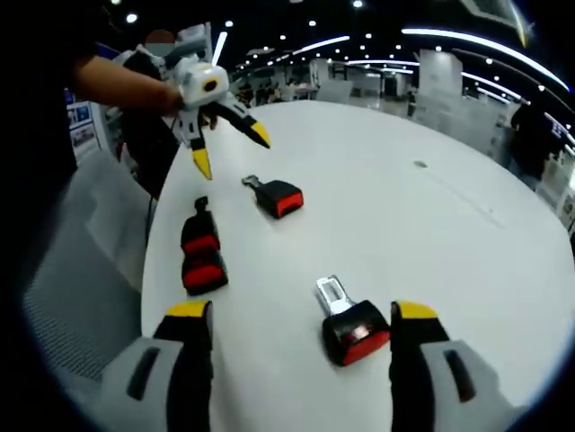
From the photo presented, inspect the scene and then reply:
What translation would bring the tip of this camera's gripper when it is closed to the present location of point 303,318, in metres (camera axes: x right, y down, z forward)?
(0.005, 0.029, 0.038)

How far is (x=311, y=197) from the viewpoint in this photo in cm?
30.9

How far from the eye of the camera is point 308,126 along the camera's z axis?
0.69 metres

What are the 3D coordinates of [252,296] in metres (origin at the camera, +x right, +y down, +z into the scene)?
(-0.044, 0.078, 0.185)

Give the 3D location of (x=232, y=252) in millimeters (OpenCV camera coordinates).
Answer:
(-79, 39, 232)

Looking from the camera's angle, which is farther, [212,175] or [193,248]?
[212,175]

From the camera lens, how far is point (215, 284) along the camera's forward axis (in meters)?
0.18

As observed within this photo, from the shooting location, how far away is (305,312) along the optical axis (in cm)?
16.8

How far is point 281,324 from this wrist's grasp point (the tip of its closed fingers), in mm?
51

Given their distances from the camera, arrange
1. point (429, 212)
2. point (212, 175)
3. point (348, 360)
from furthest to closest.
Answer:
point (212, 175) → point (429, 212) → point (348, 360)

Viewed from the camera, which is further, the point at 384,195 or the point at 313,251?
the point at 384,195

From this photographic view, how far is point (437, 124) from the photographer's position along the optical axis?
806 millimetres

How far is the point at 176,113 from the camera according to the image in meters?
0.24

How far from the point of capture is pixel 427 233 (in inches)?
8.92

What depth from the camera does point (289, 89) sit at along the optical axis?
4.42 metres

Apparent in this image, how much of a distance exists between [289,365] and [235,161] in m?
0.46

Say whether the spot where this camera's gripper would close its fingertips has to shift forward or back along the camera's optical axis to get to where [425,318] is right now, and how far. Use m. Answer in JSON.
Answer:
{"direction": "back", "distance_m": 0.053}

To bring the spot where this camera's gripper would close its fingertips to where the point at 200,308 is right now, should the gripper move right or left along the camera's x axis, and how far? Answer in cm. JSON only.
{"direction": "left", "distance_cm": 5.9}

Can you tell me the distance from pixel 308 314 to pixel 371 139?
1.868 feet

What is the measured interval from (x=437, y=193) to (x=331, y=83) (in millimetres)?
1581

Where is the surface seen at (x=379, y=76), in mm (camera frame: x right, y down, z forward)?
(2454, -4147, 3858)

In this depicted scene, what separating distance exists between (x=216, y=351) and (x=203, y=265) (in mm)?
91

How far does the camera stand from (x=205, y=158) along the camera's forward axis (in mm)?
248

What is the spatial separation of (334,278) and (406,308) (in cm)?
10.2

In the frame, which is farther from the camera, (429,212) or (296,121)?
(296,121)

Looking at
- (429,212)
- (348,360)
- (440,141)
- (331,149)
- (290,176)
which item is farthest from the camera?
(440,141)

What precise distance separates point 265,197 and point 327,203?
0.314ft
